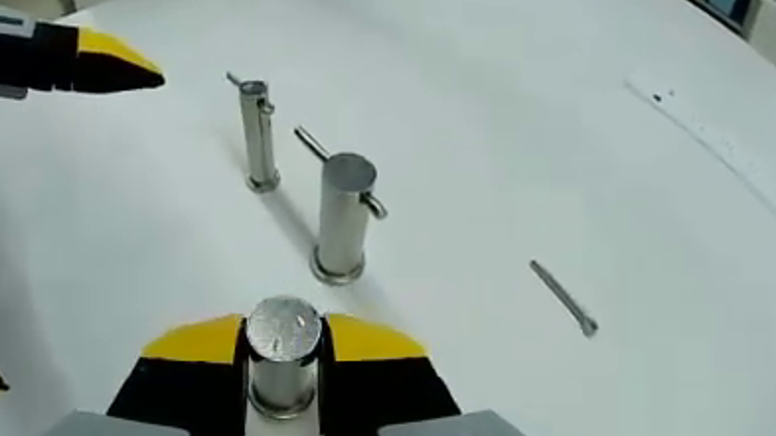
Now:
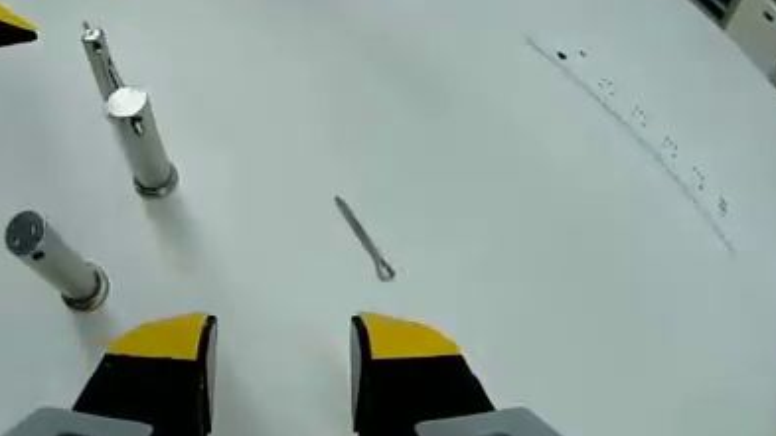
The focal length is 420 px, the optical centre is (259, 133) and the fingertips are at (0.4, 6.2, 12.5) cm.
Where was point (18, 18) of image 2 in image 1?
[139, 56]
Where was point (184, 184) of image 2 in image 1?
[373, 267]
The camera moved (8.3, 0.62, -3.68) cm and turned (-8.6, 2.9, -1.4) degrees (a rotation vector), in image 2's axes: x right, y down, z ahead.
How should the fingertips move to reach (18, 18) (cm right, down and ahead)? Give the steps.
Match in image 1: (139, 56)
Lens distortion: too large to triangulate
Estimated depth ≈ 22.5 cm
Right of the camera ≈ -15.1 cm
Down from the camera ≈ -7.2 cm
From the fingertips = (right, down, depth) − fingertips = (-15.1, -7.2, 22.5) − (0.4, 6.2, 12.5) = (-15.5, -13.4, 10.0) cm
Is that point where the fingertips would close? no
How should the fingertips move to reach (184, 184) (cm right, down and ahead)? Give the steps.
Match in image 1: (373, 267)
Lens distortion: small
With the camera's turn undone = (373, 267) rotated by (8.6, -2.9, 1.4) degrees = (344, 201)
Parallax in x = 344 − 184 = 160 px
Pixels from centre = 344 − 259 = 85 px
Depth = (focal length × move right − pixels from centre × move ahead) ÷ parallax = (420 × 8.3 − 85 × (-3.68)) ÷ 160 = (3486 − (-312.8)) ÷ 160 = 3798.8 ÷ 160 = 23.7 cm
Right of the camera = (x − centre x) × depth ÷ focal length = (184 − 259) × 23.7 ÷ 420 = -4.2 cm
Down from the camera = (y − centre y) × depth ÷ focal length = (184 − 133) × 23.7 ÷ 420 = 2.9 cm
From the fingertips = (right, down, depth) − fingertips = (-4.2, 2.9, 23.7) − (0.4, 6.2, 12.5) = (-4.6, -3.3, 11.2) cm
Is that point where the fingertips would close? no
